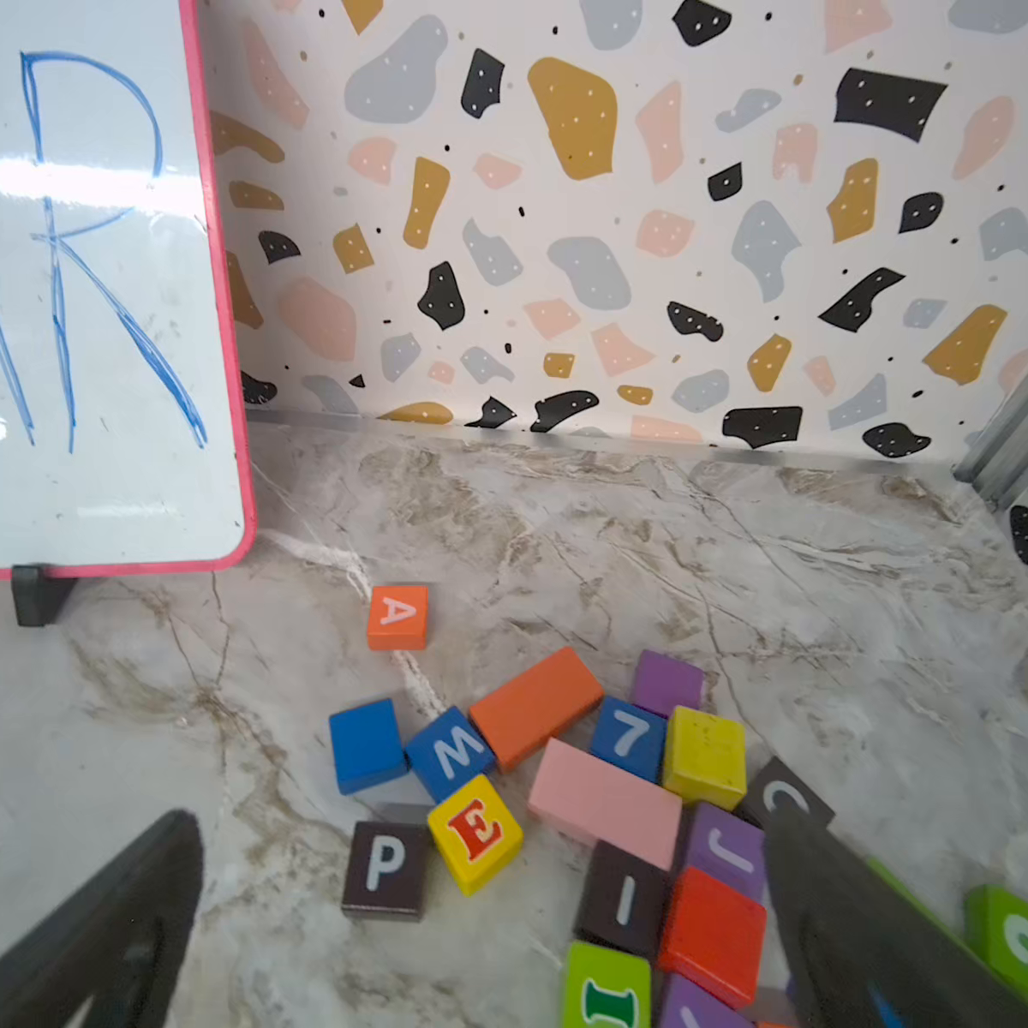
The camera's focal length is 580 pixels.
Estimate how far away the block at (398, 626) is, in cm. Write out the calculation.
Actual size ≈ 3.2 cm
Edge pixels: (398, 585), (398, 649)
Size in the image = 649 - 585 = 64 px
Distance = focal length × actual size / size in the image = 580 × 3.2 / 64 = 29.0 cm
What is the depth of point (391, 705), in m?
0.27
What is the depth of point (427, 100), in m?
0.32
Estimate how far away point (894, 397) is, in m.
0.41
